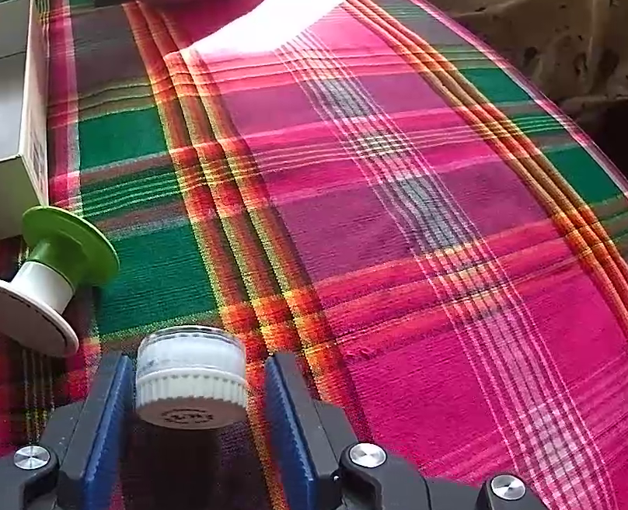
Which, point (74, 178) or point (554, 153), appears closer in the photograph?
point (74, 178)

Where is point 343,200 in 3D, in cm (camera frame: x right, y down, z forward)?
(1.1, -2.0, 17.6)

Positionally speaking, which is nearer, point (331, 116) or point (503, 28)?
point (331, 116)

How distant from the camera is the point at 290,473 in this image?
0.293 feet

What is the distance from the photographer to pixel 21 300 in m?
0.100

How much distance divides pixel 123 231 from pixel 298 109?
0.100m

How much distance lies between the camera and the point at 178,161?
17.5 centimetres

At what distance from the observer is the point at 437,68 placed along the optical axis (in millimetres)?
253

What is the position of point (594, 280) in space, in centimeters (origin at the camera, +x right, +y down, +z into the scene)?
(11.5, 1.0, 17.0)

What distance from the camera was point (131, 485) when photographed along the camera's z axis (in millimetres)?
104

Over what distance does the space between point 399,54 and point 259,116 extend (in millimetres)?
108

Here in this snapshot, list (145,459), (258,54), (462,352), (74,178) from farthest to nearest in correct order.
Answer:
1. (258,54)
2. (74,178)
3. (462,352)
4. (145,459)

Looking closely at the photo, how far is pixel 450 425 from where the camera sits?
5.03 inches

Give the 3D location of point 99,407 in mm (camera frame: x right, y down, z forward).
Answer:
(-42, 32, 86)

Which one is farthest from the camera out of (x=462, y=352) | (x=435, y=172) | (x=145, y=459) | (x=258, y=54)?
(x=258, y=54)

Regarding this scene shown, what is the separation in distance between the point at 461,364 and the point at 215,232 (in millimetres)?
91

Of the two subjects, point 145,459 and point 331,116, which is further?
point 331,116

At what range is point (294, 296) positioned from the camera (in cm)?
14.7

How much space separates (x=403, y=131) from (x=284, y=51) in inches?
3.31

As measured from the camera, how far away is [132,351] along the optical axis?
12.7cm

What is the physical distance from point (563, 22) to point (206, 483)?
0.698m

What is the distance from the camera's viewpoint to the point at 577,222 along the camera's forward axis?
188mm

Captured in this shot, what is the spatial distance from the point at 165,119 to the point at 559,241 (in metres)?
0.174
